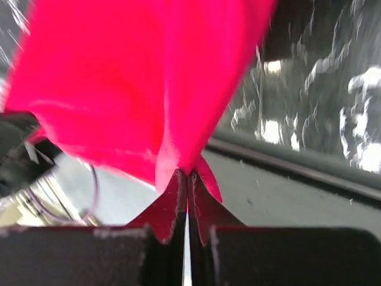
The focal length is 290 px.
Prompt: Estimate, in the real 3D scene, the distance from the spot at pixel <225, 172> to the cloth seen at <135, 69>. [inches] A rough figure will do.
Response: ~6 inches

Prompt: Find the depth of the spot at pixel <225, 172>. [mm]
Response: Around 335 millimeters.

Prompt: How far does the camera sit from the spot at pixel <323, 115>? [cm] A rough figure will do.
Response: 22 centimeters.

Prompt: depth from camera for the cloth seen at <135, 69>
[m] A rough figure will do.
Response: Somewhere near 0.23 meters.

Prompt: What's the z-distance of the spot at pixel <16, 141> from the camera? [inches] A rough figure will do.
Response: I'd estimate 8 inches.

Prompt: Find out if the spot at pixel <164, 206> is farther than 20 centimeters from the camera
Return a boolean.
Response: false

